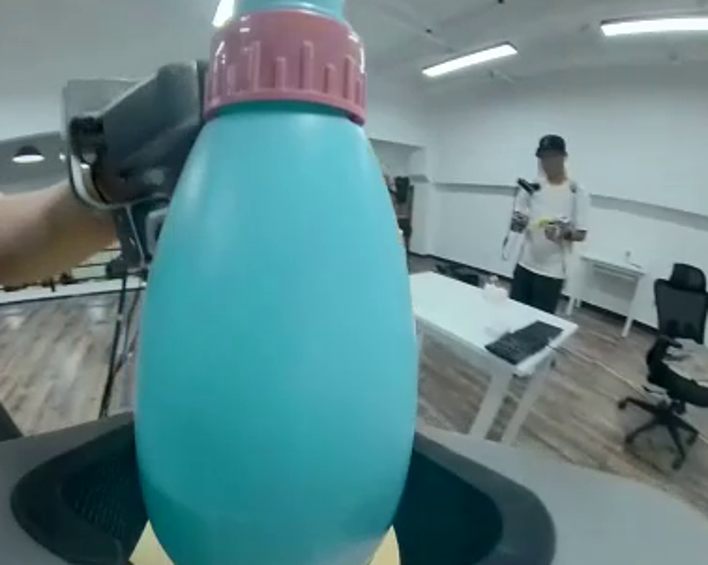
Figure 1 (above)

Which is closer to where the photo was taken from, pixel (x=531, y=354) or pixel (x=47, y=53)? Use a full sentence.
Depth-wise, of pixel (x=531, y=354) and pixel (x=47, y=53), the nearer is pixel (x=531, y=354).
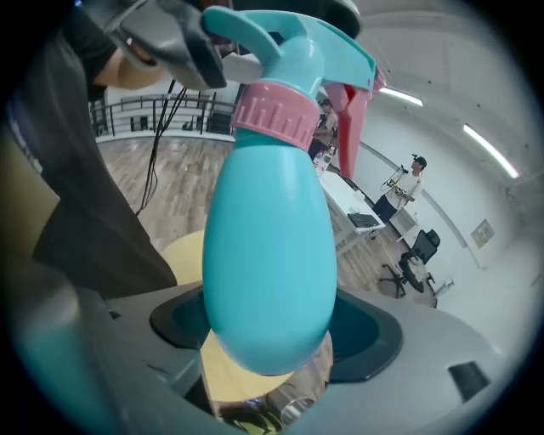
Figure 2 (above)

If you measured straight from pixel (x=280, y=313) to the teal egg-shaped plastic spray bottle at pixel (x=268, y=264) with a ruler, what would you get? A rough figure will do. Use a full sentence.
A string stretched from pixel (x=280, y=313) to the teal egg-shaped plastic spray bottle at pixel (x=268, y=264) would measure 4 cm.
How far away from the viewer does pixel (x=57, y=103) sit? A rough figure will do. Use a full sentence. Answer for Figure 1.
As far as I can tell, pixel (x=57, y=103) is 211 cm from the camera.
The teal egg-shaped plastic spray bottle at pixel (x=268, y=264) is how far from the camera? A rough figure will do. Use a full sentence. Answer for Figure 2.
The camera is separated from the teal egg-shaped plastic spray bottle at pixel (x=268, y=264) by 8 cm.
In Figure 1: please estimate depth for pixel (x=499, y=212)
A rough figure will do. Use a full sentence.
The camera sees pixel (x=499, y=212) at a depth of 526 cm.
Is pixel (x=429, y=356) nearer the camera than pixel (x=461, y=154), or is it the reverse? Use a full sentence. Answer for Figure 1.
For pixel (x=429, y=356) versus pixel (x=461, y=154), closer to the camera is pixel (x=429, y=356).
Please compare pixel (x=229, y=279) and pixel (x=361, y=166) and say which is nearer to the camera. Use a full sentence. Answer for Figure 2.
Of the two, pixel (x=229, y=279) and pixel (x=361, y=166), the one nearest the camera is pixel (x=229, y=279).
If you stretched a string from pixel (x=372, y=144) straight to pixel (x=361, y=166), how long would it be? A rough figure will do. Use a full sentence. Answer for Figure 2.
The actual distance between pixel (x=372, y=144) and pixel (x=361, y=166) is close to 104 cm.
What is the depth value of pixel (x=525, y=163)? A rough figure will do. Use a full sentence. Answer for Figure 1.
The camera sees pixel (x=525, y=163) at a depth of 458 cm.
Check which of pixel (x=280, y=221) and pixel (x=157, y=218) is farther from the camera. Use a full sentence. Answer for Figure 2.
Between pixel (x=280, y=221) and pixel (x=157, y=218), the one lying at greater depth is pixel (x=157, y=218).
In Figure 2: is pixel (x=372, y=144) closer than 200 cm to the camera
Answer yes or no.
No
